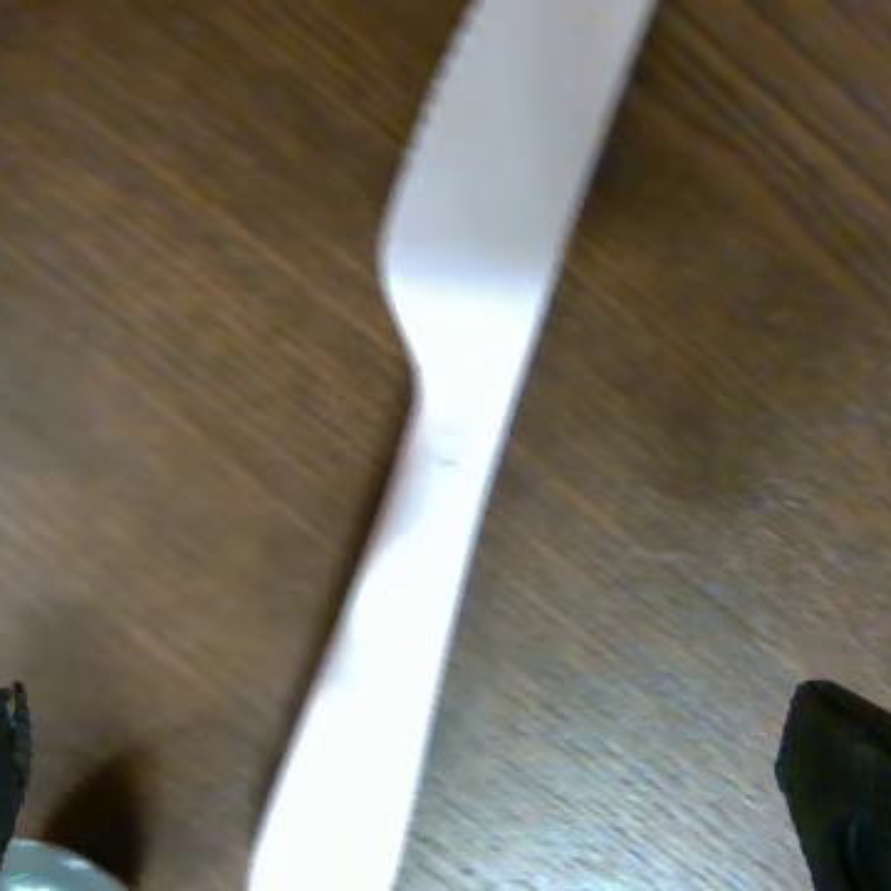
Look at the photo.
To center on the pale plastic utensil at (518, 110), the arm must translate right.
From the hand camera's perspective, the pale plastic utensil at (518, 110) is offset from the gripper centerline by 6.6 cm up.
The remaining forward travel before the fingers are even with the pale plastic utensil at (518, 110) is 4.1 cm.
